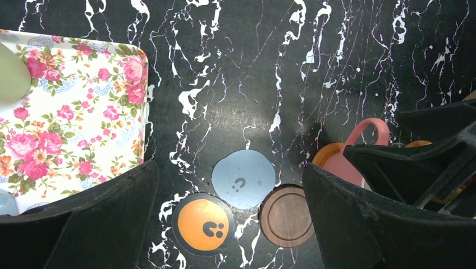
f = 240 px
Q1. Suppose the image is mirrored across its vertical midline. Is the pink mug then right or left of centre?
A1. left

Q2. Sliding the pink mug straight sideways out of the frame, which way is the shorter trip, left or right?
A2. right

